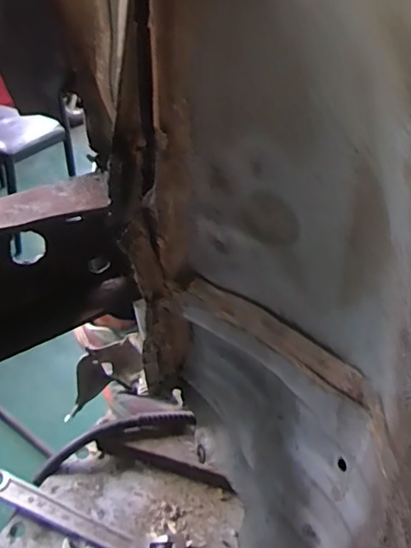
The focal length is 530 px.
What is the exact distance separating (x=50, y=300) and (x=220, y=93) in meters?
0.253

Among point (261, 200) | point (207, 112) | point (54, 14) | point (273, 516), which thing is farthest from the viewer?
point (273, 516)

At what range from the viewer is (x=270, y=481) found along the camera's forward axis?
38.8cm

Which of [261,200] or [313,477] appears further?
[313,477]

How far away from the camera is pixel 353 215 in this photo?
0.242 metres

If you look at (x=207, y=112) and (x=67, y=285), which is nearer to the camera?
(x=207, y=112)

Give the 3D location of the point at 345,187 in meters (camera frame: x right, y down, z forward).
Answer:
(0.063, -0.039, 0.237)

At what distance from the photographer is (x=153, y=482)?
830 mm

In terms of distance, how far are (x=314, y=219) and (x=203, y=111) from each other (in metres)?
0.078

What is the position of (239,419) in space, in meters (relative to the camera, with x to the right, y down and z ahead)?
(0.028, 0.118, 0.428)

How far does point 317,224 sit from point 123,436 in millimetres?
686

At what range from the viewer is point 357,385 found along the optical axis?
29.7 cm

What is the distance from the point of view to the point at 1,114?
230.1cm

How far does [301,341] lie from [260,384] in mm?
84

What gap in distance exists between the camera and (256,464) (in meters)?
0.407

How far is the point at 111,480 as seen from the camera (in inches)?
32.68

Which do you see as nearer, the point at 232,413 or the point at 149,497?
the point at 232,413

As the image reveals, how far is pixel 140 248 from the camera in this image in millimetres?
329

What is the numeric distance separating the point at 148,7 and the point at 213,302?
190 millimetres

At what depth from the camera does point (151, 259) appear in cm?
34.7

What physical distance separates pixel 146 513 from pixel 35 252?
0.525 m

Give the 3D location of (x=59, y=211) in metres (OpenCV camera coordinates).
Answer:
(-0.101, -0.043, 0.369)

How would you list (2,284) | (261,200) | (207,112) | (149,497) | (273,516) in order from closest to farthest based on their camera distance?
(207,112) < (261,200) < (273,516) < (2,284) < (149,497)
